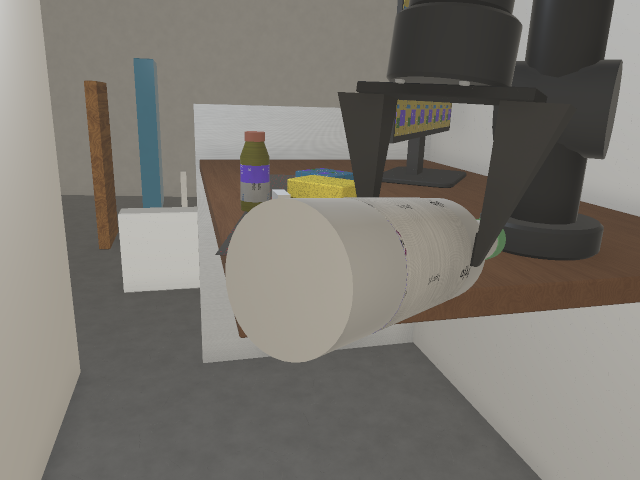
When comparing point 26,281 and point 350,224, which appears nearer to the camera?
point 350,224

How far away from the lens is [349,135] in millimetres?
289

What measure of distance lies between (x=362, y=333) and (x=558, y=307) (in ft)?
1.24

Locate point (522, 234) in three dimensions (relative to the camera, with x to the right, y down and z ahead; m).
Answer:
(0.226, -0.006, 0.559)

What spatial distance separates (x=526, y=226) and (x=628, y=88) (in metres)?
0.45

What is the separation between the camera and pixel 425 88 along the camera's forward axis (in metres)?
0.26

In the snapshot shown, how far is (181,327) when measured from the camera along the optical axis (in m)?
1.72

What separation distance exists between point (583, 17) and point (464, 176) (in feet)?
2.10

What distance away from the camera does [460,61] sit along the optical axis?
0.748ft

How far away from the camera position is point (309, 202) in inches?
6.99

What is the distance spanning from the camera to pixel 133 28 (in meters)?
3.58

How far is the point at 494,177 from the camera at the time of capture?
244 millimetres

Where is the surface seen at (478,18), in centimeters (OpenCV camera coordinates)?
(7.1, -9.9, 22.5)

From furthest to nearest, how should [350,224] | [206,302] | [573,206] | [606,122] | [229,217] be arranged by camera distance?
1. [206,302]
2. [229,217]
3. [573,206]
4. [606,122]
5. [350,224]

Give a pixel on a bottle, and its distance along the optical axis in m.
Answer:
[345,268], 0.166 m

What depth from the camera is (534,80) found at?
54.3cm

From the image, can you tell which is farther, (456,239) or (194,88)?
(194,88)

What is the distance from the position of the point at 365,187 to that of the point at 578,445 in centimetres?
92.7
